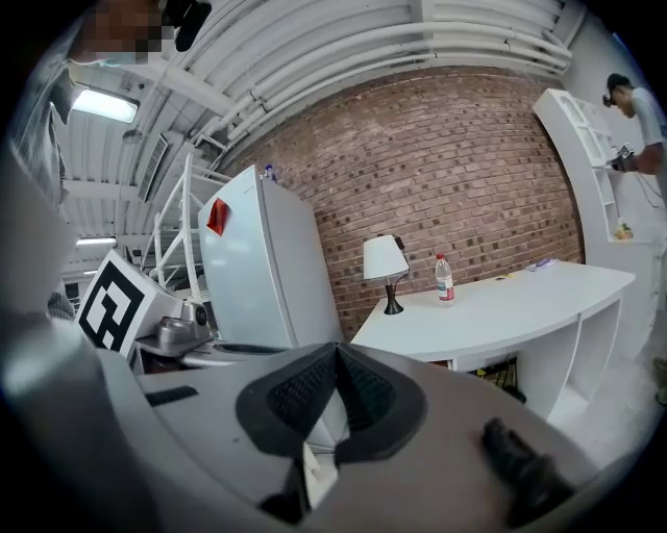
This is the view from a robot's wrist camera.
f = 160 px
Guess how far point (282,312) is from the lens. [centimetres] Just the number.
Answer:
55.3
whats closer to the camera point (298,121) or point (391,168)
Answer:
point (391,168)
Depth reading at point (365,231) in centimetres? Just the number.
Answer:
102.8
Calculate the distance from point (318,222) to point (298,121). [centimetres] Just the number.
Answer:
103.6
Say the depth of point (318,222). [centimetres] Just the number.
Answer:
113.4
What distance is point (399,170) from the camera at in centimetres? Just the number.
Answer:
91.7
